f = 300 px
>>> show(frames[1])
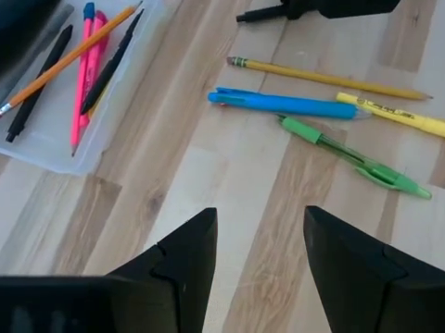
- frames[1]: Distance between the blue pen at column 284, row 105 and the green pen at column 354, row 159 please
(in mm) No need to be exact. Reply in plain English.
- Between the blue pen at column 284, row 105 and the green pen at column 354, row 159, the distance is 78mm.
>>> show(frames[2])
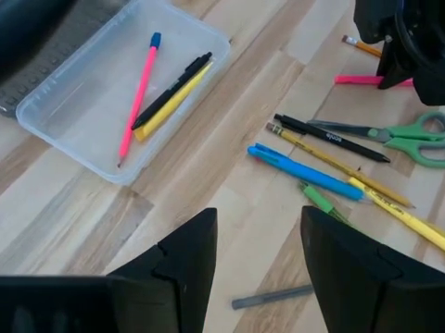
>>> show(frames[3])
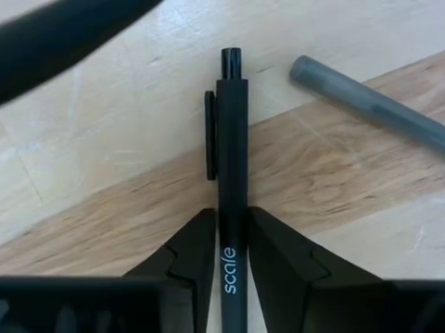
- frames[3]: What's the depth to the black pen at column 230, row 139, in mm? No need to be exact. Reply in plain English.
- Looking through the camera, the black pen at column 230, row 139 is about 97mm away.
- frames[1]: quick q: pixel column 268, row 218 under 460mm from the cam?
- Yes.
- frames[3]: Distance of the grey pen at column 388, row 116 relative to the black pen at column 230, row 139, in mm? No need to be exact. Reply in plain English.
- The Euclidean distance from the black pen at column 230, row 139 to the grey pen at column 388, row 116 measures 53mm.
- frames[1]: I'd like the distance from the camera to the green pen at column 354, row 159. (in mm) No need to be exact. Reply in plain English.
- The camera sees the green pen at column 354, row 159 at a depth of 248mm.
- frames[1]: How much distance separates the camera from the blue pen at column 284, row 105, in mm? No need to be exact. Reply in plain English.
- From the lens, the blue pen at column 284, row 105 is about 270mm away.
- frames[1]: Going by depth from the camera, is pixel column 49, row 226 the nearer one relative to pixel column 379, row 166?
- No.
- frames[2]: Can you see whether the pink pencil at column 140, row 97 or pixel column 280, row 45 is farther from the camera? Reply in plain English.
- When the pink pencil at column 140, row 97 and pixel column 280, row 45 are compared by camera distance, the farther is pixel column 280, row 45.
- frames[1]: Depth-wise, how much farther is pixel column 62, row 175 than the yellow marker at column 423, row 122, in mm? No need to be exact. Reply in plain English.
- The depth gap between the yellow marker at column 423, row 122 and the farther pixel column 62, row 175 is 56mm.
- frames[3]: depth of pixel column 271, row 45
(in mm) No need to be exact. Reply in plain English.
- Seen from the camera, pixel column 271, row 45 lies at a depth of 99mm.
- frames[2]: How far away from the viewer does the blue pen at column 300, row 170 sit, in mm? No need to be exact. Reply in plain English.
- The blue pen at column 300, row 170 sits 325mm from the camera.
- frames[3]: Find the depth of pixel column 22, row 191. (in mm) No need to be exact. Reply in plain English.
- The distance between the lens and pixel column 22, row 191 is 109mm.
